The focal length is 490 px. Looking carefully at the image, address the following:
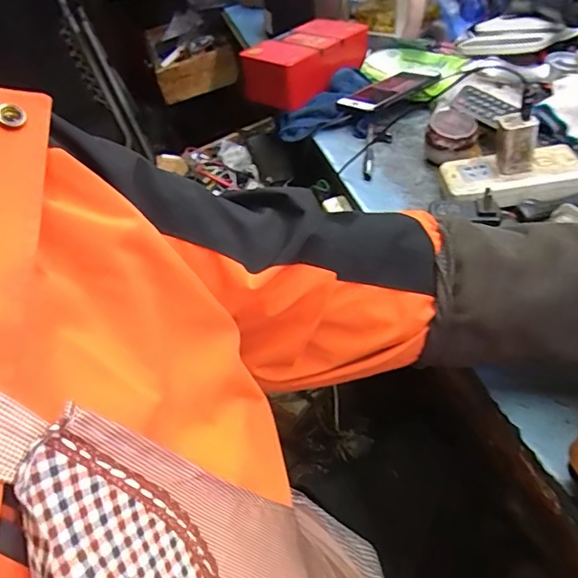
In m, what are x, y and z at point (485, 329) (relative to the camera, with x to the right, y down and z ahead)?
(0.134, 0.027, 0.336)

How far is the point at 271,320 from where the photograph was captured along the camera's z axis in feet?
0.98

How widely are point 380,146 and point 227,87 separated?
0.84 m

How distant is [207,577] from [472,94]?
69.4cm

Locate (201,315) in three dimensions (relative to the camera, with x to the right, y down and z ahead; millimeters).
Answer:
(-46, 14, 262)

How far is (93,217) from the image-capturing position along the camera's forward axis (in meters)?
0.21

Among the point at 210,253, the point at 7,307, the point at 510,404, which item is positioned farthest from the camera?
the point at 510,404

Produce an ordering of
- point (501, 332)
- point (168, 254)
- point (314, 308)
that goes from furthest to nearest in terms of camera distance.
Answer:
point (501, 332) > point (314, 308) > point (168, 254)

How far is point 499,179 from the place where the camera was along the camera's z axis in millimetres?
575

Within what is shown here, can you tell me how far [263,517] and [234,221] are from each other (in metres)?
0.16

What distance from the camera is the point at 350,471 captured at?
1.20m

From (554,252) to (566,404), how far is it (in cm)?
14.1

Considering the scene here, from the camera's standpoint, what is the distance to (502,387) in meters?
0.41

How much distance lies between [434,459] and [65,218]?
43.44 inches

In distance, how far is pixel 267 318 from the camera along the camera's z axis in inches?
11.62

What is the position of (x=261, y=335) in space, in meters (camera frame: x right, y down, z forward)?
(-0.017, 0.029, 0.304)

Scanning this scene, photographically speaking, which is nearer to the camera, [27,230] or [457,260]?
[27,230]

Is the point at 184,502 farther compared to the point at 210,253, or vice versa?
the point at 210,253

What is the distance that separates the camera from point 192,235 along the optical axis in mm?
255

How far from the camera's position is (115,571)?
0.16m

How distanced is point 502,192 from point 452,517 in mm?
810

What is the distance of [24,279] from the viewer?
0.17m

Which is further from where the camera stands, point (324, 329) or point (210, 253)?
point (324, 329)
